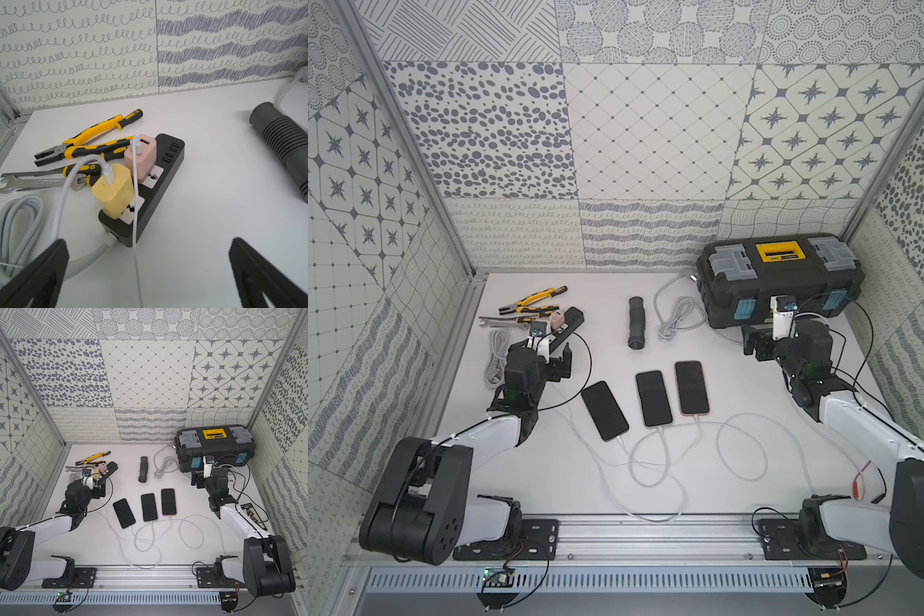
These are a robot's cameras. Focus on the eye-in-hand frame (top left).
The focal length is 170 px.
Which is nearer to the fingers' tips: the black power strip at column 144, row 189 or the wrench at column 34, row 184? the black power strip
